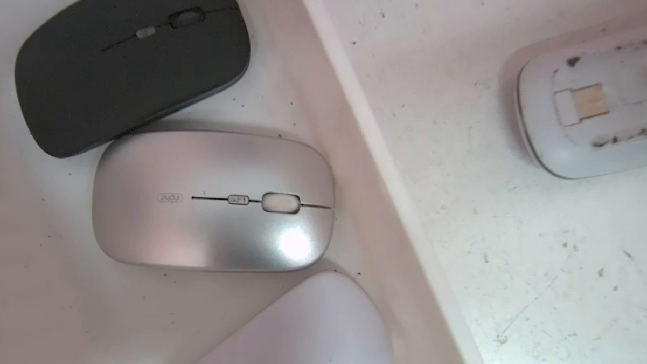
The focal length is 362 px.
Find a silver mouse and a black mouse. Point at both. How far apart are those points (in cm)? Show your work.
Silver mouse: pixel (212, 201), depth ≈ 15.3 cm
Black mouse: pixel (133, 57), depth ≈ 15.8 cm
Difference in the image plane ≈ 7.0 cm
Depth difference = 15.8 − 15.3 = 0.5 cm
Straight-line distance = √(difference in the image plane² + depth difference²) = √(7.0² + 0.5²) = 7.0 cm
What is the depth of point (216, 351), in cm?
16.2
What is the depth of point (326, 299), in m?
0.16
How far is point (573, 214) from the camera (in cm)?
17.3
